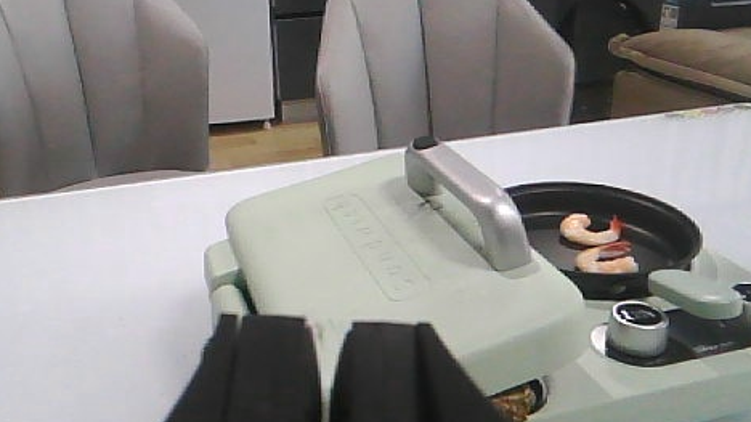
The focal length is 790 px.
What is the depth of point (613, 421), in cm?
43.9
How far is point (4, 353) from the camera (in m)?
0.596
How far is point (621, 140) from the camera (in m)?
1.003
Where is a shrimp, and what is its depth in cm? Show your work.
Pixel: (607, 259)
Edges: (575, 261), (630, 256)
Apparent size = √((630 - 575)² + (261 - 256)²) = 55 px
Real size ≈ 4.3 cm
Depth = focal length · real size / apparent size = 790 · 4.3 / 55 = 61.8 cm
